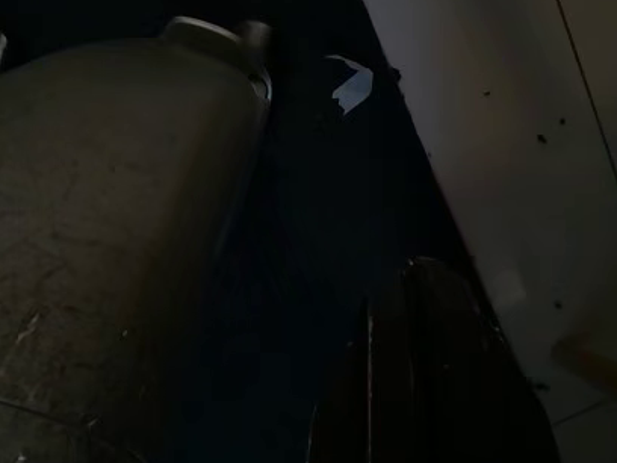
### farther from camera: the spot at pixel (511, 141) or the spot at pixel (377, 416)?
spot at pixel (511, 141)

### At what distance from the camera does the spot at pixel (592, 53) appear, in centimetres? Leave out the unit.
57.8

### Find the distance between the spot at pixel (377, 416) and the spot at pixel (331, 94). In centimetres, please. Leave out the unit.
53.9

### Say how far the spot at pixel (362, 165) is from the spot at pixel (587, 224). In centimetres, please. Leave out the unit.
25.3

